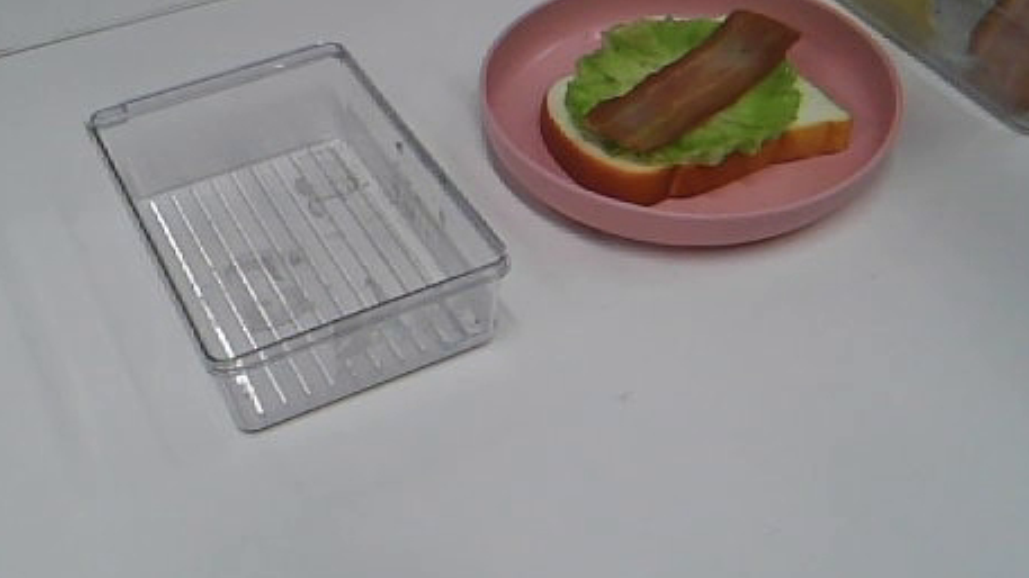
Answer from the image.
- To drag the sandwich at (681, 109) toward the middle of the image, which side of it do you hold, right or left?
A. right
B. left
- B
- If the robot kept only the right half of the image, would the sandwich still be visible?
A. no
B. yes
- B
